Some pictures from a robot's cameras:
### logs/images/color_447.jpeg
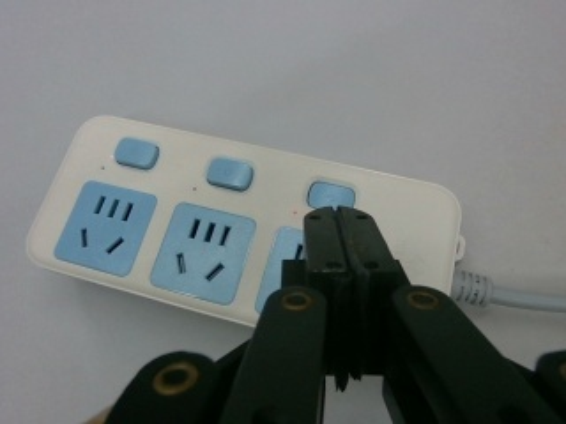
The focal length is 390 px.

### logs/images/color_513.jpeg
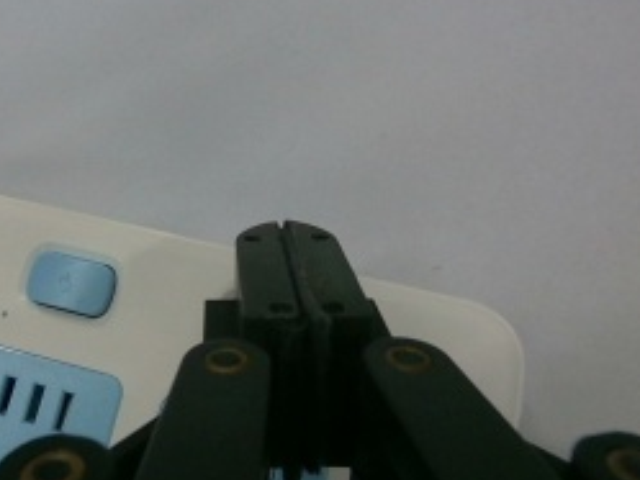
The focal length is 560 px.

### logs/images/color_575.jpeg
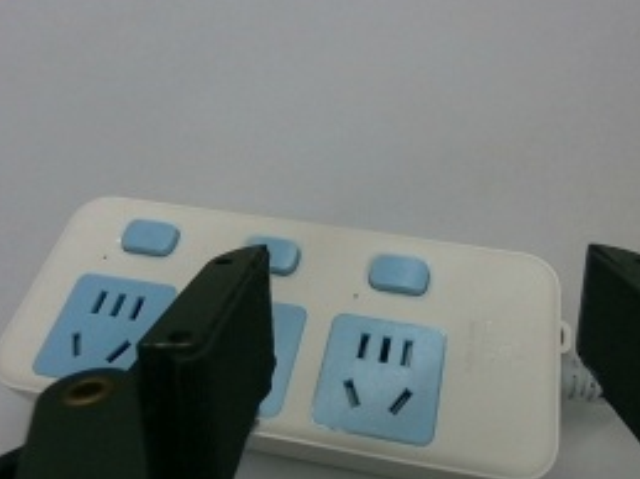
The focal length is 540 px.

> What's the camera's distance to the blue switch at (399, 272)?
6.6 in
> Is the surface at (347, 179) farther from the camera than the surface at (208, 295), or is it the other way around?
the surface at (347, 179)
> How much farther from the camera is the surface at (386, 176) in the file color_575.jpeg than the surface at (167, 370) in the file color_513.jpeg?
4.7 in
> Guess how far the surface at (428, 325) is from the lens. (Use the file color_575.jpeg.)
6.2 in
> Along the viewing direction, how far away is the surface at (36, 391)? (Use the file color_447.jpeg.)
6.7 in
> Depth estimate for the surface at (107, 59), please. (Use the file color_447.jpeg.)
8.7 in
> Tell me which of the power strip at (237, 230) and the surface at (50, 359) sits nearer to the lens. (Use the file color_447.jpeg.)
the power strip at (237, 230)
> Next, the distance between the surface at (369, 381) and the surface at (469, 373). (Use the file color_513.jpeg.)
1.9 in
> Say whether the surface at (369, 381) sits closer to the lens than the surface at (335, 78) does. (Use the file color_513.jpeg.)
yes
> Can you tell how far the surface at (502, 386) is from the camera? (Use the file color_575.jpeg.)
5.7 in
